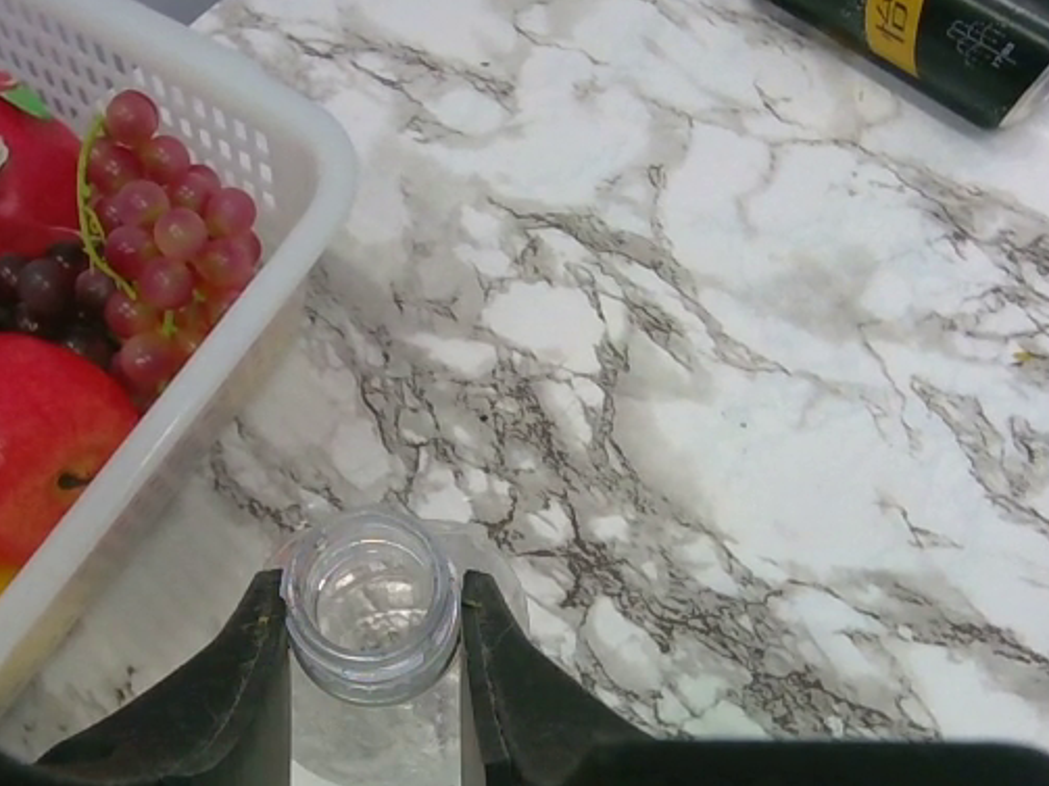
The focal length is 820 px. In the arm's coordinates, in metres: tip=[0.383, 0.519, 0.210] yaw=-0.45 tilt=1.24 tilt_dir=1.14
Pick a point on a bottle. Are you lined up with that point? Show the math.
Bottle: pixel (374, 576)
Spot straight below the gripper: (385, 594)
Offset right in the picture ≈ 0.001 m
Offset up in the picture ≈ -0.002 m
Picture right, in the arm's axes = (cos(yaw), sin(yaw)) = (cos(-0.45), sin(-0.45)) = (0.900, -0.435)
Picture up, in the arm's axes = (-sin(yaw), cos(yaw)) = (0.435, 0.900)
Move = offset right × picture right + offset up × picture up = 0.001 × (0.900, -0.435) + (-0.002) × (0.435, 0.900) = (0.000, -0.002) m
Goal = tip + move = (0.383, 0.519) + (0.000, -0.002) = (0.383, 0.517) m
Distance to move = √(0.000² + (-0.002)²) = 0.002 m
Lined up (within 0.02 m)? 0.002 < 0.02, so yes
